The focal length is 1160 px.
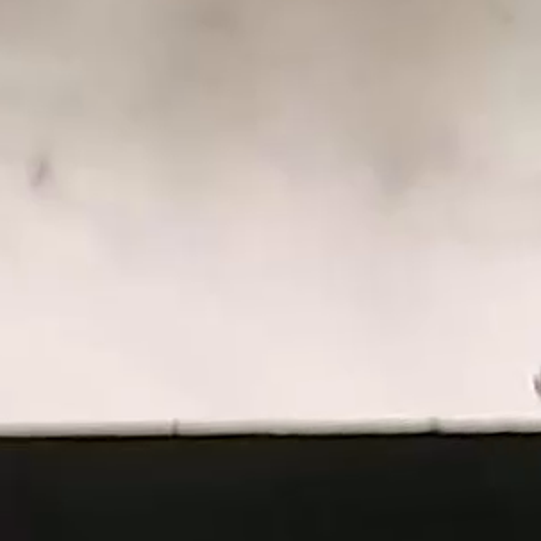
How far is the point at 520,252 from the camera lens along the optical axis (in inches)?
9.20

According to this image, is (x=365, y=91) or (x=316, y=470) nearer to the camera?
(x=365, y=91)

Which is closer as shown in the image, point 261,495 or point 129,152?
point 129,152

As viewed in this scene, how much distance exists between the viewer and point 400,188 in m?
0.23

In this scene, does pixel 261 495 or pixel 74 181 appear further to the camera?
pixel 261 495

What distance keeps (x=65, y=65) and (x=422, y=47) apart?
7.0 centimetres

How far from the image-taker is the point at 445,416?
228 mm

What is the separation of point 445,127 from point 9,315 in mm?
93

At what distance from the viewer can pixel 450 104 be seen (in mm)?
232

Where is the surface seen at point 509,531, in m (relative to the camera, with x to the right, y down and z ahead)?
(0.152, 0.166, 0.723)

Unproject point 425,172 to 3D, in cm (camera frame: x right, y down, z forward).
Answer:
(3.1, -1.9, 23.2)

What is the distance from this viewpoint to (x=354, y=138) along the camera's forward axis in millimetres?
231

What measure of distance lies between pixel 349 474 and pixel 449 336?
537 mm

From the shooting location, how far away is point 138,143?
23.0cm

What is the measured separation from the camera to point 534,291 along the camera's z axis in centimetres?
23.3

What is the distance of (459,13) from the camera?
23.3 cm

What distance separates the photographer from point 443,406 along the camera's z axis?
0.751 ft

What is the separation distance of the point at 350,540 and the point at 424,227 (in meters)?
0.54

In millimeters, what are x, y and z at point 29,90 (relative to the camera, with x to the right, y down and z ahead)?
(-47, -35, 230)

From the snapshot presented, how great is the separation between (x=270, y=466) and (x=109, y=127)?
1.797ft
